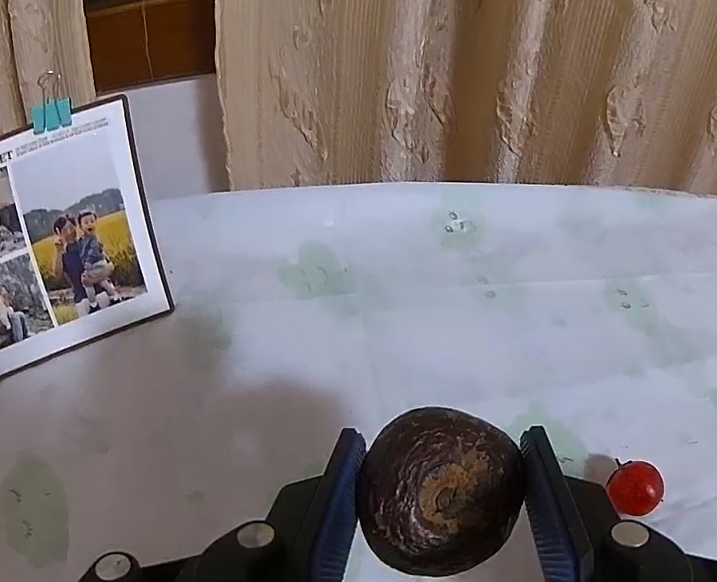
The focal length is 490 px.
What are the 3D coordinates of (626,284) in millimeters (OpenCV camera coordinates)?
(202, -7, 335)

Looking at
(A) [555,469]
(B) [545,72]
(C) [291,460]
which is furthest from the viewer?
(B) [545,72]

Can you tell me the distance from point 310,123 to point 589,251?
38.2cm

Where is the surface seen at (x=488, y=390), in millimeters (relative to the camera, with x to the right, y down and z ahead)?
(72, 55, 263)

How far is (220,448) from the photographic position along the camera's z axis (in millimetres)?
236

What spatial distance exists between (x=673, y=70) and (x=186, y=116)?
0.722 m

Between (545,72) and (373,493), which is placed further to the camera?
(545,72)

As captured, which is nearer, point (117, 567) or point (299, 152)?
point (117, 567)

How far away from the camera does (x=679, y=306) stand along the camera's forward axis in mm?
316

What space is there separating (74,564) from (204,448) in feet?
0.311

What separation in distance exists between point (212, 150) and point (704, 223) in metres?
0.621

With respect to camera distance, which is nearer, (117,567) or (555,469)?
(117,567)

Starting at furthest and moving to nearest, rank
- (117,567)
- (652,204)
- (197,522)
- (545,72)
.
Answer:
(545,72) > (652,204) > (197,522) > (117,567)

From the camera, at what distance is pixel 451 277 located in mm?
337

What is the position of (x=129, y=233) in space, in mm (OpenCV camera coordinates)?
(-145, -37, 286)

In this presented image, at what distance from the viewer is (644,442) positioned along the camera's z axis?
229 mm

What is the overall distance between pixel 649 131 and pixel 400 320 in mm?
640

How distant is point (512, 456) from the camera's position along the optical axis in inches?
4.28

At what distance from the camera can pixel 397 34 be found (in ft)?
1.517

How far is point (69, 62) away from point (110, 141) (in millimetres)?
332

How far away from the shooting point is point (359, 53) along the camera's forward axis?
50.8 cm

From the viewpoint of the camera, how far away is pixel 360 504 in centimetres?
10.8

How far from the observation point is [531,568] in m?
0.183
